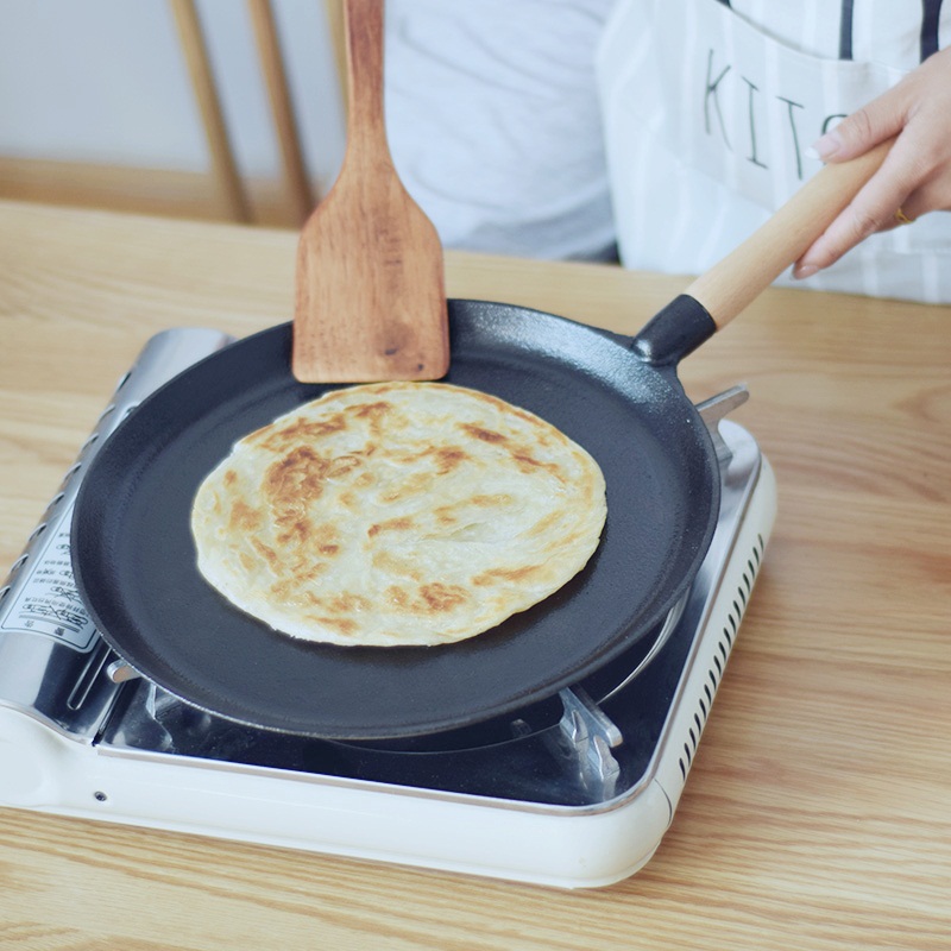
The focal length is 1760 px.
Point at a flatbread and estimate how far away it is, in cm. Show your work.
Position in the image: (398, 515)
Edge pixels: (195, 533), (605, 501)
Apparent size = √((605 − 195)² + (533 − 501)²) = 411 px
True size ≈ 19.5 cm
Distance from the camera = focal length × true size / apparent size = 1760 × 19.5 / 411 = 83.5 cm
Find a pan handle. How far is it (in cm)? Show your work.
Position in the image: (755, 263)
Edge pixels: (646, 360), (893, 139)
Apparent size = √((893 − 646)² + (360 − 139)²) = 331 px
True size ≈ 16.1 cm
Distance from the camera = focal length × true size / apparent size = 1760 × 16.1 / 331 = 85.6 cm
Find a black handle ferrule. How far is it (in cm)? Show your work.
Position in the image: (674, 332)
Edge pixels: (638, 356), (706, 309)
Apparent size = √((706 − 638)² + (356 − 309)²) = 83 px
True size ≈ 3.9 cm
Distance from the camera = focal length × true size / apparent size = 1760 × 3.9 / 83 = 82.7 cm
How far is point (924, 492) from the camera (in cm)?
89.9
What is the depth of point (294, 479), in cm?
85.5
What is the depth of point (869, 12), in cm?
98.4
